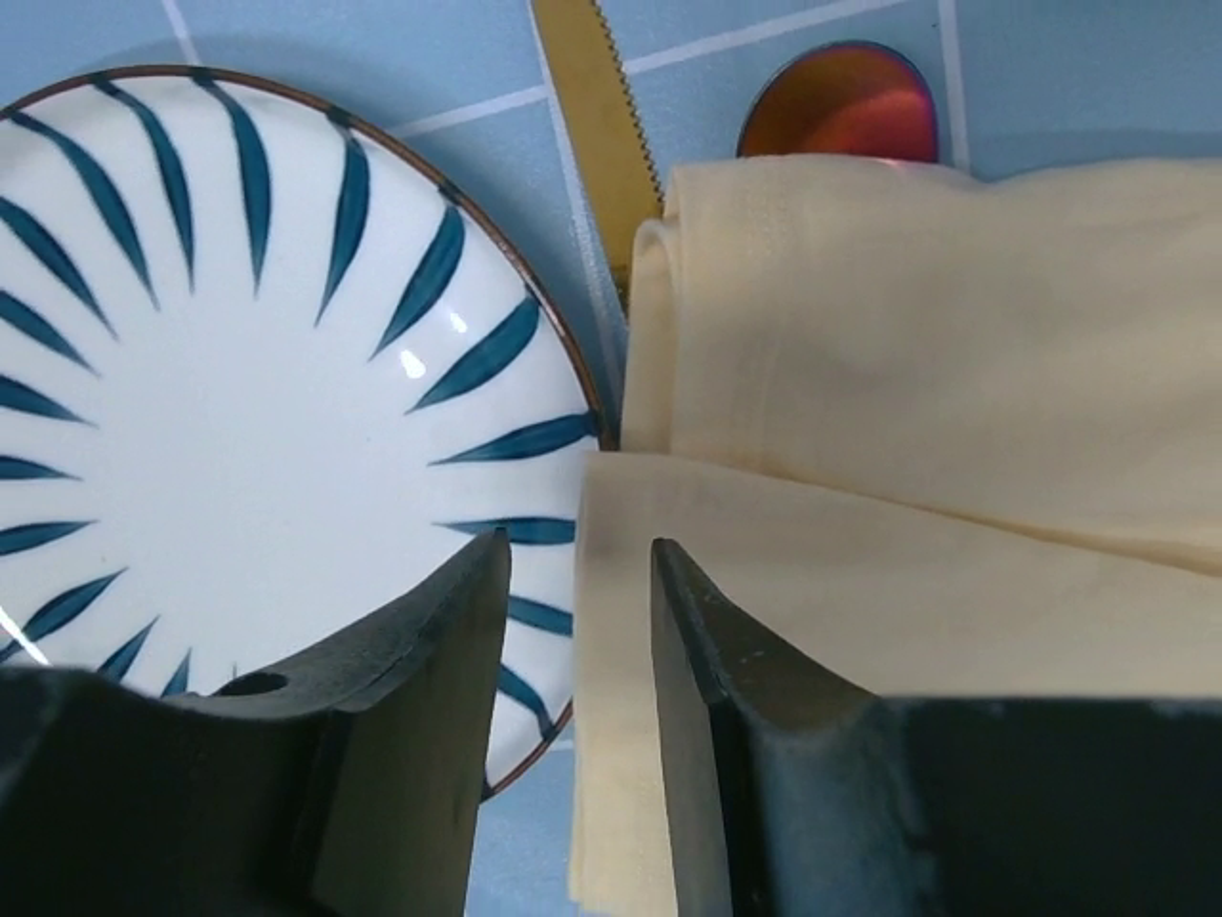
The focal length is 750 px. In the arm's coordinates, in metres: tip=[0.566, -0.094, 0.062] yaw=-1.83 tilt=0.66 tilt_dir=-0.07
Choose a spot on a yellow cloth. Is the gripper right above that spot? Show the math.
Yellow cloth: at (948, 381)
Where the gripper would land: (597, 519)
Error right in the picture: about 0.075 m
Error up in the picture: about 0.033 m
Picture right, in the arm's axes = (cos(yaw), sin(yaw)) = (cos(-1.83), sin(-1.83)) = (-0.256, -0.967)
Picture up, in the arm's axes = (-sin(yaw), cos(yaw)) = (0.967, -0.256)
Move = error right * picture right + error up * picture up = 0.075 * (-0.256, -0.967) + 0.033 * (0.967, -0.256) = (0.013, -0.081) m
Target = tip + move = (0.566, -0.094) + (0.013, -0.081) = (0.579, -0.175) m
Distance to move = sqrt(0.013^2 + (-0.081)^2) = 0.082 m
Lined up (within 0.02 m)? 0.082 >= 0.02, so no
